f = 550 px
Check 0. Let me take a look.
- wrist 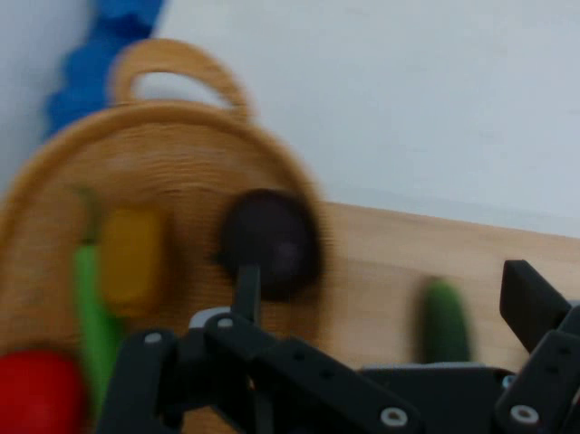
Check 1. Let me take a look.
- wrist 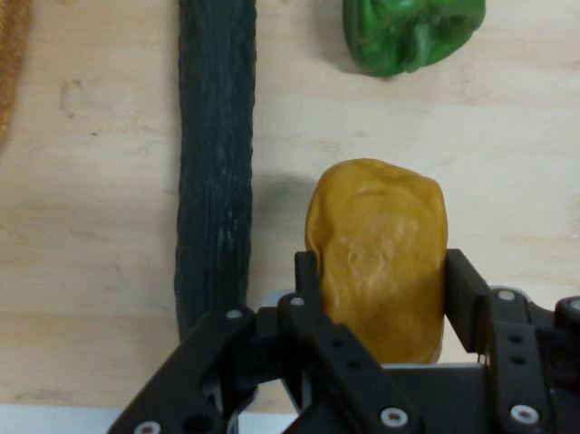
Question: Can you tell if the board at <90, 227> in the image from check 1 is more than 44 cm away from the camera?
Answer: No

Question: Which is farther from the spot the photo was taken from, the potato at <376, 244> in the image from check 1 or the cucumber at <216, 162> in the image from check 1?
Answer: The cucumber

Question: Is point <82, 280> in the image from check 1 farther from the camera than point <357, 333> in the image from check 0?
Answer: No

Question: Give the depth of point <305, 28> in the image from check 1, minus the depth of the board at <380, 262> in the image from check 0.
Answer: -13.2 cm

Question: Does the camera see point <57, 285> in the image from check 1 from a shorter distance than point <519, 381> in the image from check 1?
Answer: No

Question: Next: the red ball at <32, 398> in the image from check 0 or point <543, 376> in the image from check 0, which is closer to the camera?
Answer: Point <543, 376> in the image from check 0

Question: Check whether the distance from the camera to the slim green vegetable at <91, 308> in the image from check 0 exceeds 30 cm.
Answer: Yes

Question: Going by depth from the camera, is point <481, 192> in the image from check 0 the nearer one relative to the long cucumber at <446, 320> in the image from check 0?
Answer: No

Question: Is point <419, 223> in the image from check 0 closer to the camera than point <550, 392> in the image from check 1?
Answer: No

